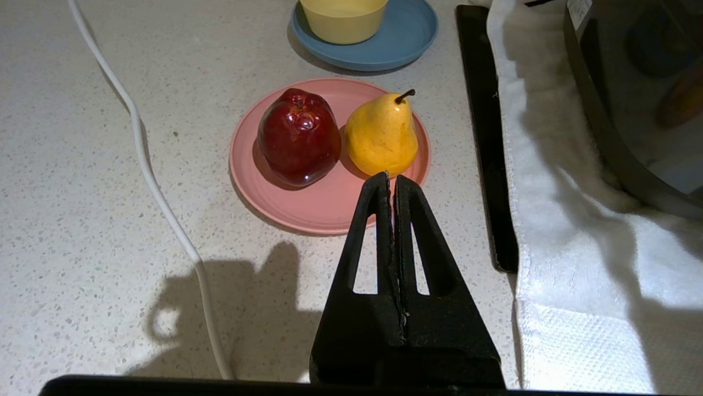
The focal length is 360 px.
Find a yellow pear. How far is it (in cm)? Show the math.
Position in the image: (382, 134)
Endpoints: (346, 137), (415, 132)
Span in the image = √((415 − 346)² + (137 − 132)²) = 69 px
True span ≈ 6.3 cm
Depth = focal length × true span / span in the image = 360 × 6.3 / 69 = 32.9 cm
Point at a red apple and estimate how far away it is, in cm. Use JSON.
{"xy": [300, 134], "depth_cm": 28.7}
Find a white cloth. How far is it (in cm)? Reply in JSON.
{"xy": [554, 181], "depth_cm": 37.2}
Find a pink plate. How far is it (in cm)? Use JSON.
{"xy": [324, 203], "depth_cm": 33.7}
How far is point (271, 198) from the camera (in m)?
0.334
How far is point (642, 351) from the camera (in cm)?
28.3
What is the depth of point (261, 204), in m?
0.324
